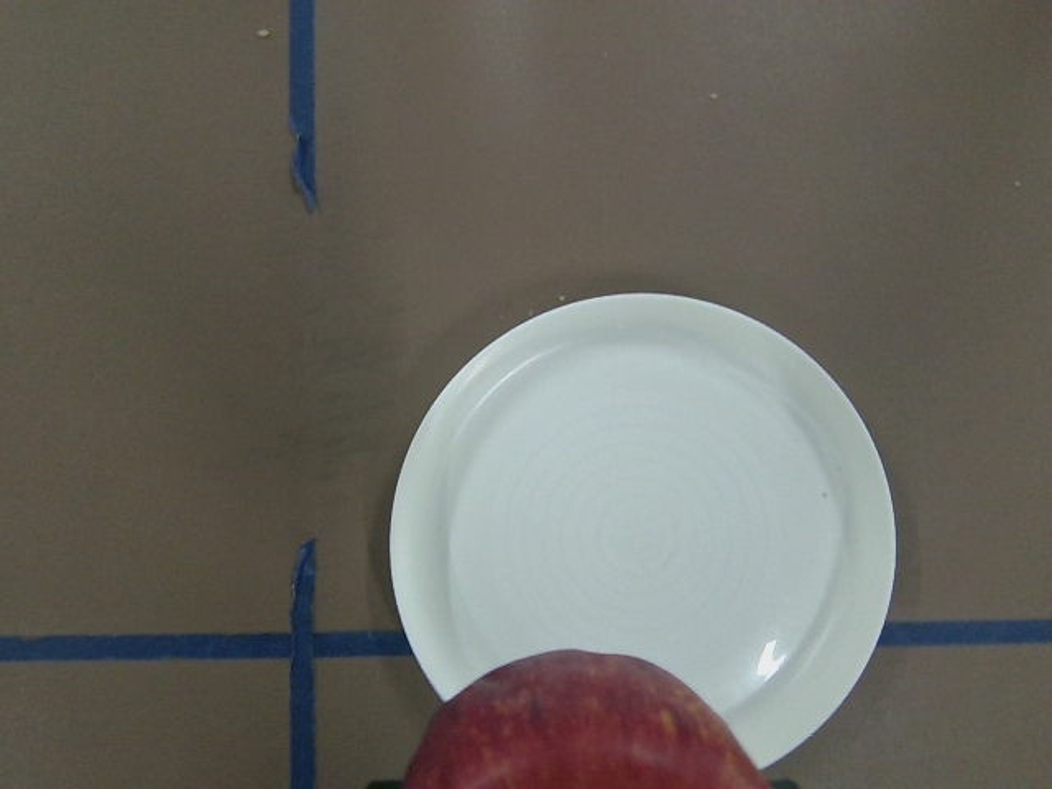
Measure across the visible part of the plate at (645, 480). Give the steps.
True size: about 18.7 cm
Edge pixels: (405, 463), (894, 567)
Size in the image = sqrt((894 - 405)^2 + (567 - 463)^2) = 500 px
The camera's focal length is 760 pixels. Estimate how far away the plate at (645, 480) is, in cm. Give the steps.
Distance from the camera = focal length * true size / size in the image = 760 * 18.7 / 500 = 28.4 cm
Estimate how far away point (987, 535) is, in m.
0.303
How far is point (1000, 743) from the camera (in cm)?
30.0
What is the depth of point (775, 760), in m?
0.281
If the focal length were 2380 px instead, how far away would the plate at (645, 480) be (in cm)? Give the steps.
Distance from the camera = focal length * true size / size in the image = 2380 * 18.7 / 500 = 89.0 cm
